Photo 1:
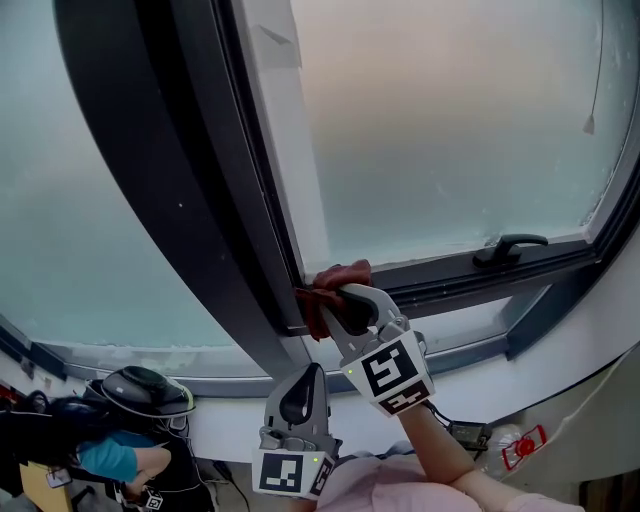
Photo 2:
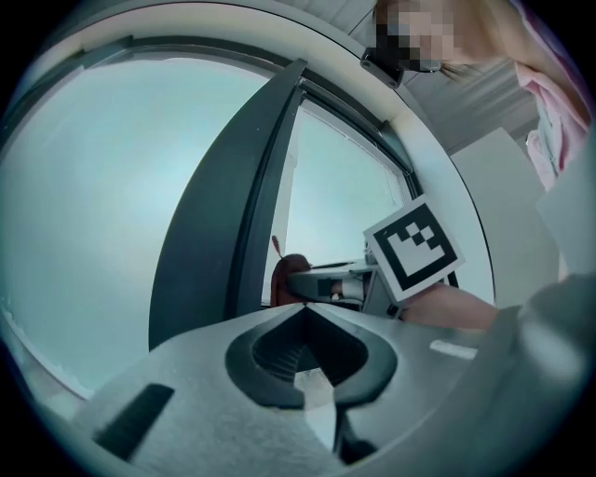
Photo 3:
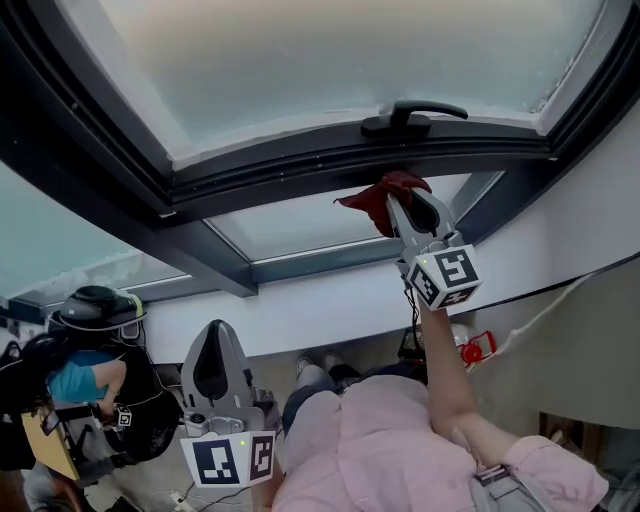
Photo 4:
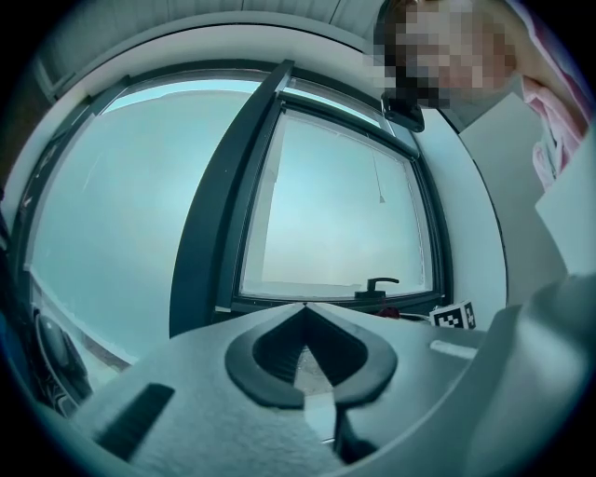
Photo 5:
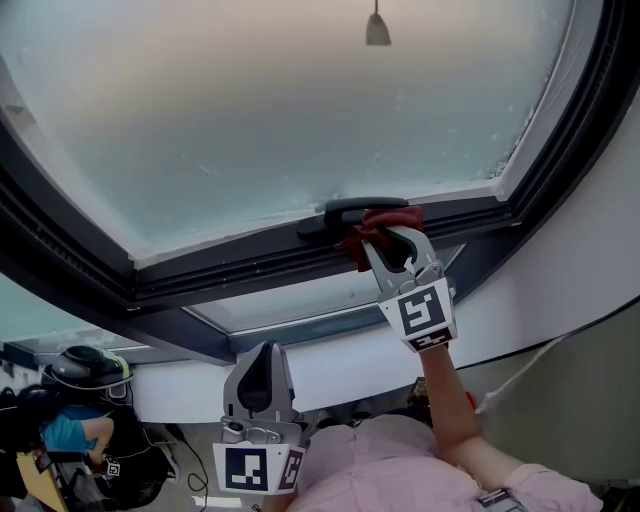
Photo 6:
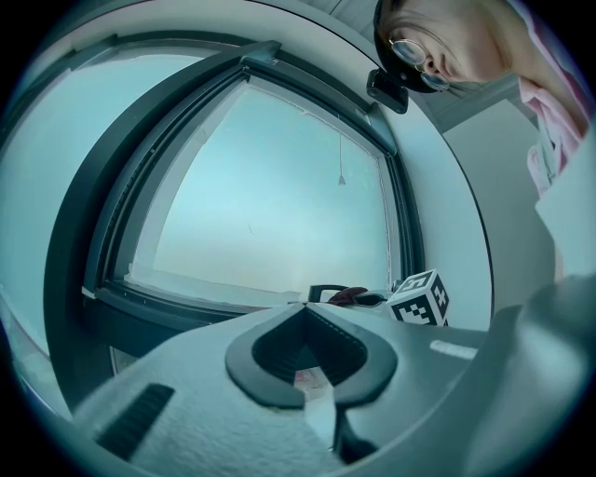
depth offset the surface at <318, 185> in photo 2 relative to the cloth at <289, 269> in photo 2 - 21.4 centimetres
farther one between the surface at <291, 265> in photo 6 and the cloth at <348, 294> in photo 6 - the surface at <291, 265> in photo 6
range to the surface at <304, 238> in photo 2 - 32.8 centimetres
